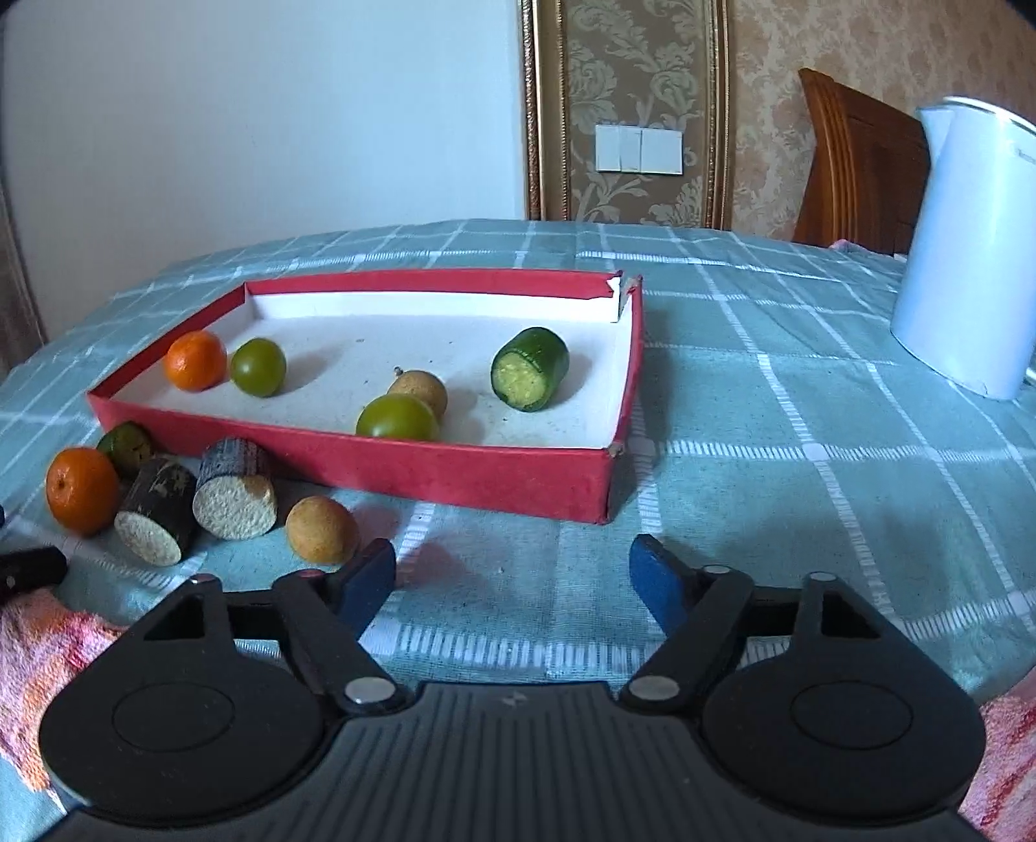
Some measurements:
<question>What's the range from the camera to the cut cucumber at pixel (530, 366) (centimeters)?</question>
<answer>approx. 22.2 cm</answer>
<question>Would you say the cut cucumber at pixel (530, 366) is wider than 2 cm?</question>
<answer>yes</answer>
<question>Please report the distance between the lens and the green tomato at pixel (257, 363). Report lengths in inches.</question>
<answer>approx. 9.6 in</answer>
